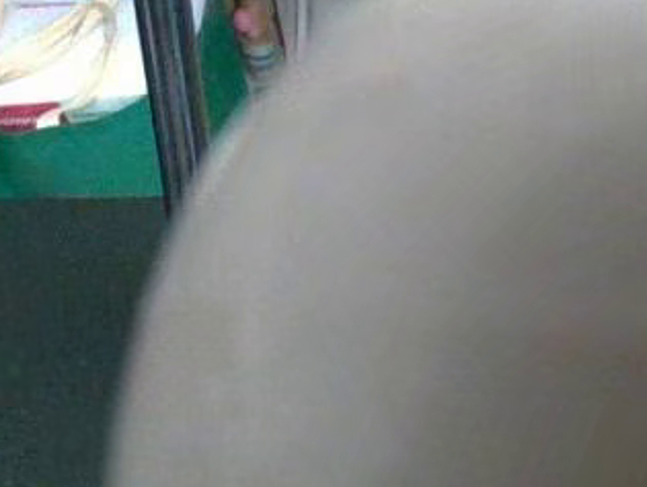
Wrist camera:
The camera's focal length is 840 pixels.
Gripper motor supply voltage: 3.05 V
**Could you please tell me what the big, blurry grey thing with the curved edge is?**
It is too close and blurry to identify for certain, but it looks like a smooth, rounded grey surface.

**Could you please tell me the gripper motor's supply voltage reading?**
3.05 V

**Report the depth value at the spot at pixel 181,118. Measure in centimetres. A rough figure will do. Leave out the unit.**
34

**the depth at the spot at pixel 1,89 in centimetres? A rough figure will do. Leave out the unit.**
85

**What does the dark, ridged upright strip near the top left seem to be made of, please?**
Possibly metal or plastic

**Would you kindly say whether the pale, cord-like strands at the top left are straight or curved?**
Curved

